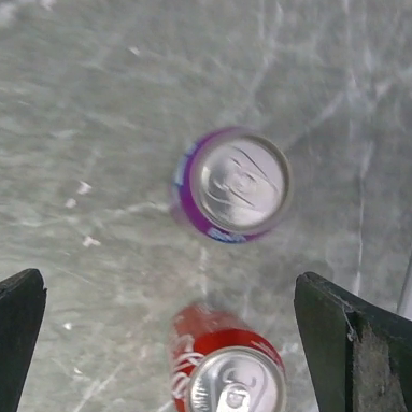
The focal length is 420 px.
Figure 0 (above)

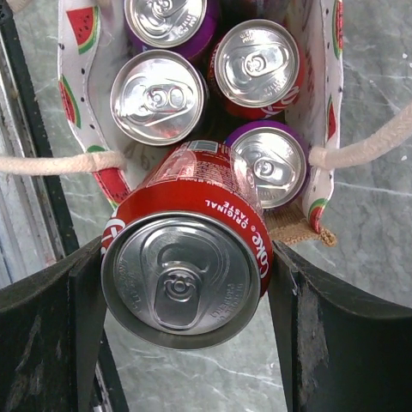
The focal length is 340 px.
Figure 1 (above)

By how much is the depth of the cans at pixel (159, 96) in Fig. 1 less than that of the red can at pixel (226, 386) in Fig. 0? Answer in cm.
2.9 cm
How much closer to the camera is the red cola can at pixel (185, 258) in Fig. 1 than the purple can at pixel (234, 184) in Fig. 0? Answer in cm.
10.8 cm
